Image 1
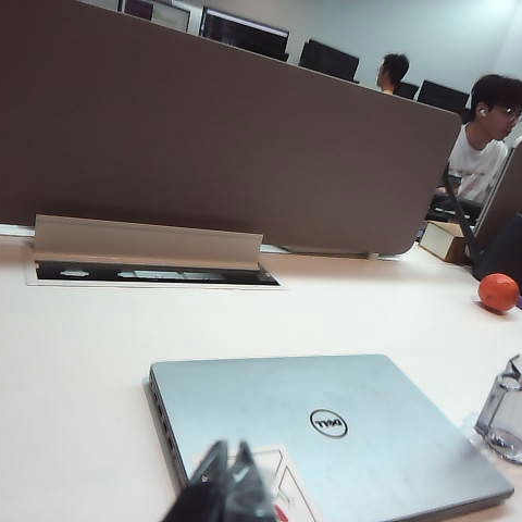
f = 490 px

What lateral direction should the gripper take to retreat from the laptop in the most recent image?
Left
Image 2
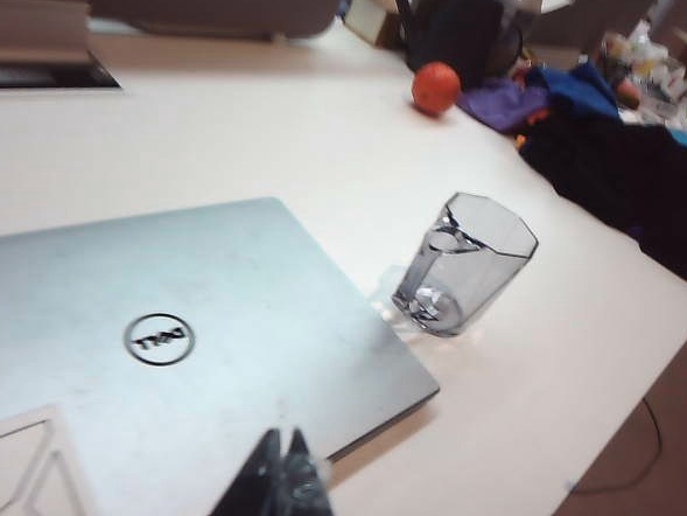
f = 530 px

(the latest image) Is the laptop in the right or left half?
Left
